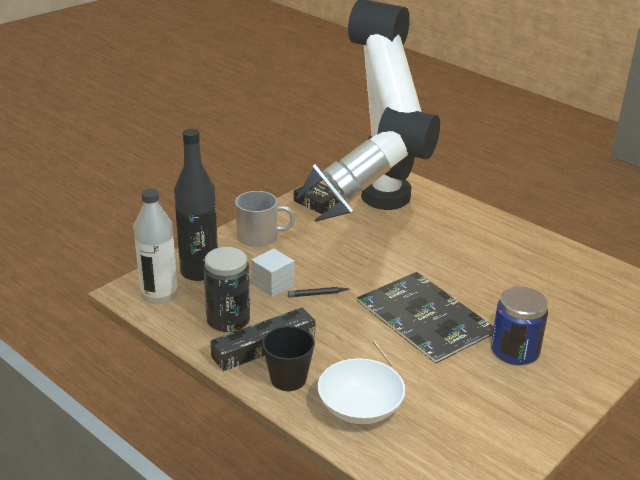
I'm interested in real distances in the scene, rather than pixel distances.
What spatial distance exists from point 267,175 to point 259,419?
6.523ft

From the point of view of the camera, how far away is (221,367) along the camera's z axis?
1528 mm

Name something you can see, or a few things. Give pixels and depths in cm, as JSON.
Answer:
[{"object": "box", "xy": [317, 198], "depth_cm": 197.4}, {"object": "bowl", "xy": [361, 390], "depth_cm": 148.9}]

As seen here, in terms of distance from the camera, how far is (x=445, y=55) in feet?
14.314

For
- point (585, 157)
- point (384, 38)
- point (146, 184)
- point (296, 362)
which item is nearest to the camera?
point (296, 362)

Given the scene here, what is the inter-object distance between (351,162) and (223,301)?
0.343m

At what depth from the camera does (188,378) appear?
2406mm

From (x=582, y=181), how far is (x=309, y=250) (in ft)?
6.063

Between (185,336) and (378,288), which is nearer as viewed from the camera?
(185,336)

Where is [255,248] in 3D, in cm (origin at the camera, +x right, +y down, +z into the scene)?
(-13.3, 1.8, 185.2)

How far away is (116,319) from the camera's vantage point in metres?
1.669

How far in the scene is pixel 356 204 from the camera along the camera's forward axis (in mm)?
2012

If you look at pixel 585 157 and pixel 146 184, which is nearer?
pixel 146 184

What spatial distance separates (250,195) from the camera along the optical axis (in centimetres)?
188.3

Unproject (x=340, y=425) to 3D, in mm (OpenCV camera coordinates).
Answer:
(33, 294, 1426)

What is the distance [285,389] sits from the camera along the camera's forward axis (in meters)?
1.487

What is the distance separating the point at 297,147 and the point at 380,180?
1.620 m

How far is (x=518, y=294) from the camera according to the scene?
5.051 ft
